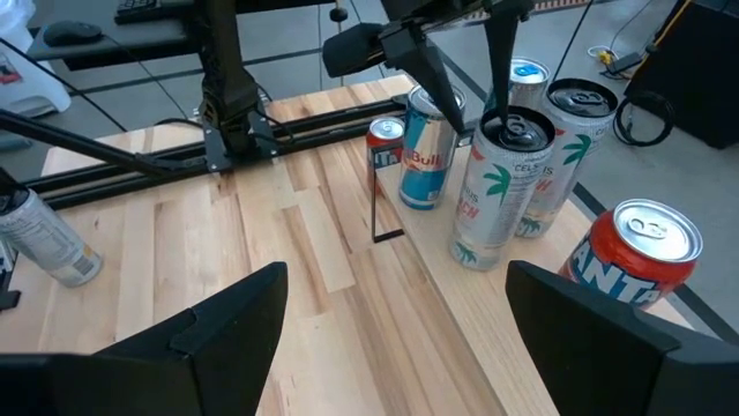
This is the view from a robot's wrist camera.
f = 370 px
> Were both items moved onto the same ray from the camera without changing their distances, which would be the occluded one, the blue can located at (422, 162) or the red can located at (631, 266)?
the blue can
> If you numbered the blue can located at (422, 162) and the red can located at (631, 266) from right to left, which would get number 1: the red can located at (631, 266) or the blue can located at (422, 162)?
the red can
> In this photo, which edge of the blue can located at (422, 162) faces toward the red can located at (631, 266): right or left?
right
